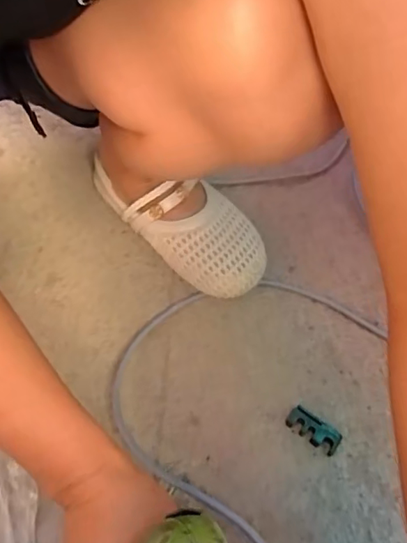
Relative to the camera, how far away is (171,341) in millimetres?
552

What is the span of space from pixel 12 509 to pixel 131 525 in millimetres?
189

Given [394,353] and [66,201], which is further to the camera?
[66,201]

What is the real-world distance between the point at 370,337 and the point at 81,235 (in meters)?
0.34

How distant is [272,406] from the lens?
52.6cm

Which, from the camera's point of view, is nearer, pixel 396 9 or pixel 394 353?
pixel 396 9

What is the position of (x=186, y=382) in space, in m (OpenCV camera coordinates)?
(-0.017, 0.110, 0.532)

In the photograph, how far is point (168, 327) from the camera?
0.56m

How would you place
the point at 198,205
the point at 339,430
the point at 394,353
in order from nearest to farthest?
1. the point at 394,353
2. the point at 339,430
3. the point at 198,205

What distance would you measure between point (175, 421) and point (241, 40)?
1.267ft

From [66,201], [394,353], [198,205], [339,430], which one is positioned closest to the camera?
[394,353]

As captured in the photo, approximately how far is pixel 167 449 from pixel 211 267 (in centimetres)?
18.2

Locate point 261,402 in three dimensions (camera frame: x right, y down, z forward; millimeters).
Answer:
(58, 129, 527)

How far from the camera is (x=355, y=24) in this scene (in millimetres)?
183

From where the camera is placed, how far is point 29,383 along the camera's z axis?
35.1cm

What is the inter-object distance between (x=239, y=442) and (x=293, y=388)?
76mm

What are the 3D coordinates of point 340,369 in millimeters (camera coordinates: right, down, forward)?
(142, 102, 547)

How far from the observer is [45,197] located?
0.65m

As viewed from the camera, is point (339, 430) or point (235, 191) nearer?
point (339, 430)

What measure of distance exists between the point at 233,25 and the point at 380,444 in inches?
17.09

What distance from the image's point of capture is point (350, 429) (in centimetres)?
51.9

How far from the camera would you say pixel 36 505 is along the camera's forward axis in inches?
18.61

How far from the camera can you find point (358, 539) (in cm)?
46.9
